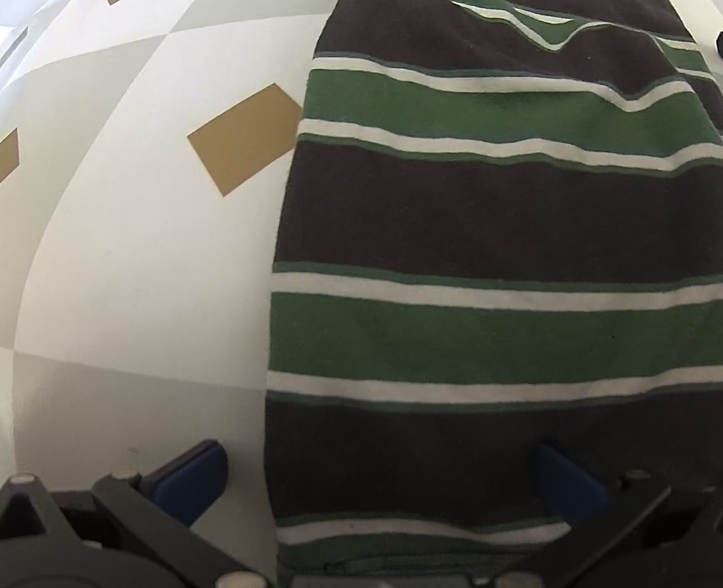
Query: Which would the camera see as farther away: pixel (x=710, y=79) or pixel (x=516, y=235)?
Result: pixel (x=710, y=79)
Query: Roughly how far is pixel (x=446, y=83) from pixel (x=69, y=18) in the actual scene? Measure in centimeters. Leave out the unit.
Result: 33.2
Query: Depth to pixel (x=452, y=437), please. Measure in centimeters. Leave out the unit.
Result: 11.9
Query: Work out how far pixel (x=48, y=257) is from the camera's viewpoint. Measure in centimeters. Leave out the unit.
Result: 16.4
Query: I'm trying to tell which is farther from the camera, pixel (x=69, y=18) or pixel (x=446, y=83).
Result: pixel (x=69, y=18)
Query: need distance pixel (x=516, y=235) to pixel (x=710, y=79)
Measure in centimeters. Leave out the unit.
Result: 14.9
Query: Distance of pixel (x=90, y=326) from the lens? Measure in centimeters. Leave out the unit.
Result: 14.9
